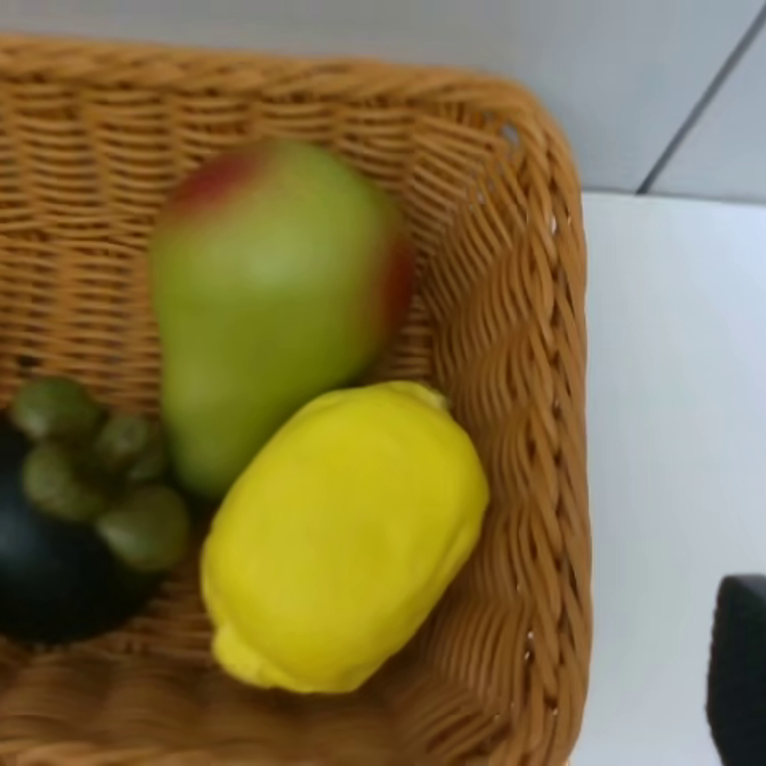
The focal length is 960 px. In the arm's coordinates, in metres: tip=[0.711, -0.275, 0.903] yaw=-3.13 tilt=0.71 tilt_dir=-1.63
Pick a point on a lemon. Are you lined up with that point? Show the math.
Lemon: at (342, 533)
Going straight down, the gripper lands at: (303, 670)
Gap right in the picture ≈ 0.009 m
Gap up in the picture ≈ 0.032 m
Picture right, in the arm's axes = (cos(yaw), sin(yaw)) = (cos(-3.13), sin(-3.13)) = (-1.000, -0.012)
Picture up, in the arm's axes = (-sin(yaw), cos(yaw)) = (0.012, -1.000)
Move = gap right × picture right + gap up × picture up = 0.009 × (-1.000, -0.012) + 0.032 × (0.012, -1.000) = (-0.009, -0.032) m
Target = tip + move = (0.711, -0.275) + (-0.009, -0.032) = (0.702, -0.307) m
Length of the move = √((-0.009)² + (-0.032)²) = 0.033 m
Lined up (within 0.02 m)? 0.033 ≥ 0.02, so no
